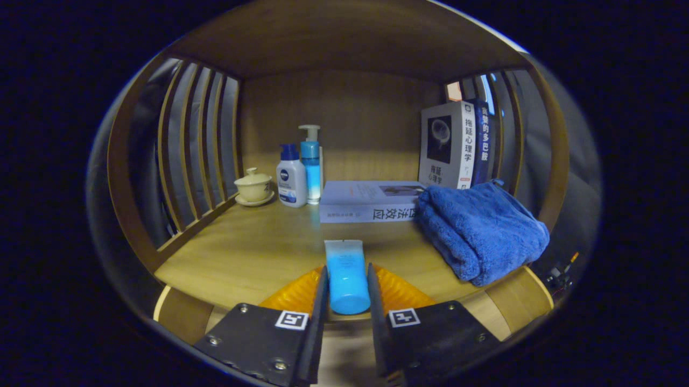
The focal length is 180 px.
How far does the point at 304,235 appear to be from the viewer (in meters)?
0.244

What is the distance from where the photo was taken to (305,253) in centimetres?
20.5

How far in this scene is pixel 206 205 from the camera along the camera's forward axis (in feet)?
0.853

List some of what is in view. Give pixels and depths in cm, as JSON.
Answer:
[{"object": "blue pump bottle", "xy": [310, 164], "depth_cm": 33.0}, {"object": "orange ridged dish", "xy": [398, 293], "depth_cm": 9.9}, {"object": "lidded cream cup", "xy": [253, 185], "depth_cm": 31.2}, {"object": "blue tube", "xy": [346, 275], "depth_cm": 12.9}, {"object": "flat book", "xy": [368, 201], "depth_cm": 29.1}, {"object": "white bottle", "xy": [291, 176], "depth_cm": 31.2}]

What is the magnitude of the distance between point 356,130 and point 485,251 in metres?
0.377

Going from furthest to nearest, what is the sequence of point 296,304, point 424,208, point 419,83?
point 419,83, point 424,208, point 296,304

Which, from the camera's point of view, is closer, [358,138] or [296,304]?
[296,304]

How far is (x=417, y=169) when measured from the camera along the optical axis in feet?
1.440

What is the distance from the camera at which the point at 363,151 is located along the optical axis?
0.408 meters

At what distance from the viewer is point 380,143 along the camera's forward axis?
404 mm

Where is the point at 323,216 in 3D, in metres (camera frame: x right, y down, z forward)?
(-0.040, 0.030, 0.278)

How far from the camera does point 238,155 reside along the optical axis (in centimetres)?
35.9

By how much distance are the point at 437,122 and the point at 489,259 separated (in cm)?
32.6

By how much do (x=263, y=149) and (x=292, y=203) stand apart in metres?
0.185

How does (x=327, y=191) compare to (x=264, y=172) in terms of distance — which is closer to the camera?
(x=327, y=191)

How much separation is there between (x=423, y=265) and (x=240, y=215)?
12.70 inches

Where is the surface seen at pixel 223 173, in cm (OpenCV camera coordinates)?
(-26.8, -6.6, 30.2)

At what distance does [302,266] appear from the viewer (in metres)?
0.181
